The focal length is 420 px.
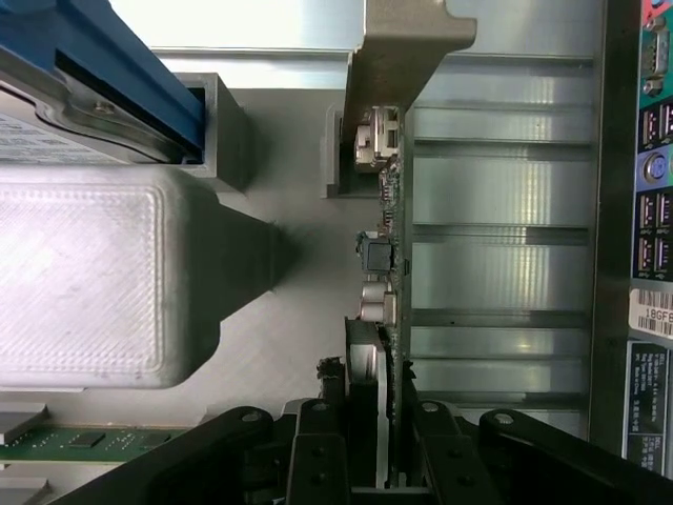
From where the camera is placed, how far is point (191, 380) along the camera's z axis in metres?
0.19

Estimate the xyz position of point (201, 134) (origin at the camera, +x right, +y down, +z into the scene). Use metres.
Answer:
(-0.049, -0.045, 0.150)

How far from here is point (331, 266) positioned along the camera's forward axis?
7.49 inches

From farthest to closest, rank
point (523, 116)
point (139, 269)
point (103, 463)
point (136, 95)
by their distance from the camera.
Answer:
point (523, 116)
point (103, 463)
point (136, 95)
point (139, 269)

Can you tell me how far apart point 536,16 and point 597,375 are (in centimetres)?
16.5

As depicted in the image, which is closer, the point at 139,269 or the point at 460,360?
the point at 139,269

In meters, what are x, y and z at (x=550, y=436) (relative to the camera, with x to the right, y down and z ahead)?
(0.049, 0.041, 0.093)

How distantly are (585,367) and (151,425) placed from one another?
0.663 ft

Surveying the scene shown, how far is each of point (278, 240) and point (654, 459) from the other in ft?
0.63

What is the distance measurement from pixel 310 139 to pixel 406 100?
0.288 feet

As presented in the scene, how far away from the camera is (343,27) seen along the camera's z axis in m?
0.19

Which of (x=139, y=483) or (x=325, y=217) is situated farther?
(x=325, y=217)

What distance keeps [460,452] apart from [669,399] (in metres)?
0.16

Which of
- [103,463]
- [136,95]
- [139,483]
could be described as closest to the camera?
[139,483]

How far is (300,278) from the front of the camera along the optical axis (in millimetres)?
190

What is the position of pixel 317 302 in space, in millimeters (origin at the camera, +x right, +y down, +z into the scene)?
(-8, 21, 191)

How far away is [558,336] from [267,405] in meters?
0.14

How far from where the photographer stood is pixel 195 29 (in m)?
0.19

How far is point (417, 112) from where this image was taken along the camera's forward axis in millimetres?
192

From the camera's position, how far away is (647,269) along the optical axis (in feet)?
0.55

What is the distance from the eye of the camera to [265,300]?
0.19 meters

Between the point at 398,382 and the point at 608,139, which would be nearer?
the point at 398,382

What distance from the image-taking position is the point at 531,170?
0.19 m
